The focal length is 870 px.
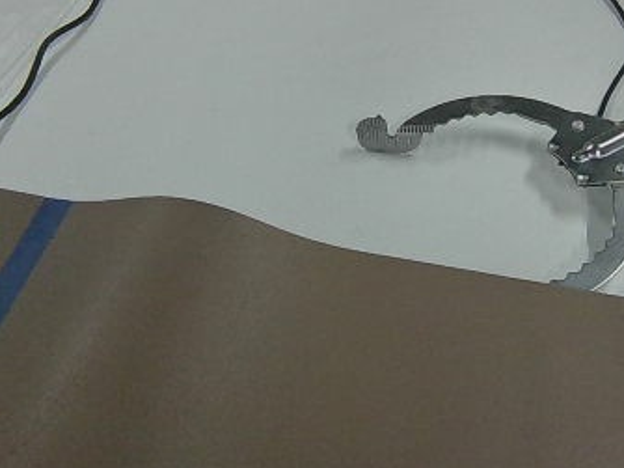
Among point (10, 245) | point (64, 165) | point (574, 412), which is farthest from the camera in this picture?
point (64, 165)

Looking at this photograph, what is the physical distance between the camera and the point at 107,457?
0.815 feet

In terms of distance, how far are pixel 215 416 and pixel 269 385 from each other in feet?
0.06

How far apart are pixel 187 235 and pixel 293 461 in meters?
0.09

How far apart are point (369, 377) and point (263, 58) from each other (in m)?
0.30

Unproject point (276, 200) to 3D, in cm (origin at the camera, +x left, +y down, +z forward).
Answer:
(1.8, -1.7, 44.7)

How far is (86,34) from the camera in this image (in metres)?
0.54

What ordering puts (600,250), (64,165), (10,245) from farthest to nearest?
1. (64,165)
2. (600,250)
3. (10,245)

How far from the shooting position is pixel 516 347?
264 mm

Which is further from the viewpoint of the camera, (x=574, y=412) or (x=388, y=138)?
(x=388, y=138)

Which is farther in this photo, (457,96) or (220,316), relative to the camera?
(457,96)

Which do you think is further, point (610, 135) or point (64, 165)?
point (64, 165)

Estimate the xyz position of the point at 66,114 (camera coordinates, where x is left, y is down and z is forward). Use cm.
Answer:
(13.4, -6.6, 49.1)

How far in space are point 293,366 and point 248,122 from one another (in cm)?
24.5

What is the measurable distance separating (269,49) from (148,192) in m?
0.13

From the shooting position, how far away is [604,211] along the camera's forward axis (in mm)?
431

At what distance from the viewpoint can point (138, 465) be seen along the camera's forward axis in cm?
24.6

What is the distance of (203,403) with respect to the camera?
0.844 feet

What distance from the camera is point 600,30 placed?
530mm

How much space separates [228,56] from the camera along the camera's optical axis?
520 mm

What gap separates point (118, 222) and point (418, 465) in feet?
0.42

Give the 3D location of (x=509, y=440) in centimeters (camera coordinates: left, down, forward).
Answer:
(-5.6, 5.9, 24.6)

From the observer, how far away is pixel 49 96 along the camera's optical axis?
50.2 centimetres
